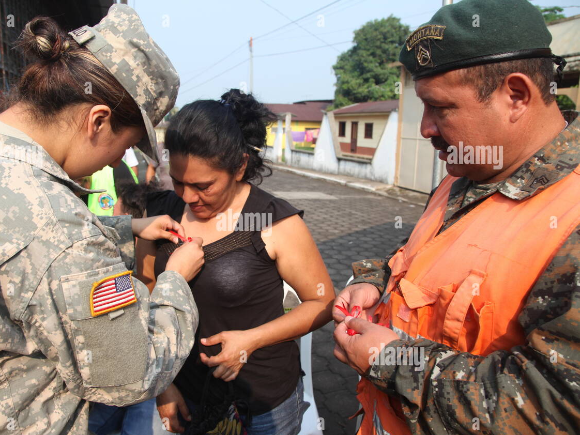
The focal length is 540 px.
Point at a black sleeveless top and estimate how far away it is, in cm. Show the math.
Location: (237, 303)
Edge pixels: (251, 184), (253, 414)
Size in the image = √((253 - 251)² + (414 - 184)²) = 230 px
Physical size ≈ 52.8 cm
Depth = focal length · physical size / size in the image = 540 · 52.8 / 230 = 124.0 cm
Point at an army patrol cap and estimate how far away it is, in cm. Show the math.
Location: (134, 66)
Edge pixels: (107, 14), (158, 162)
Size in the image = √((158 - 107)² + (162 - 14)²) = 157 px
Physical size ≈ 25.3 cm
Depth = focal length · physical size / size in the image = 540 · 25.3 / 157 = 87.0 cm
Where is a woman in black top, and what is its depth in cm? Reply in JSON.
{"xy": [239, 269], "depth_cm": 120.4}
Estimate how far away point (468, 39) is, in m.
0.856
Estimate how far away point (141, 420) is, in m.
1.274
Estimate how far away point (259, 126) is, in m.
1.304
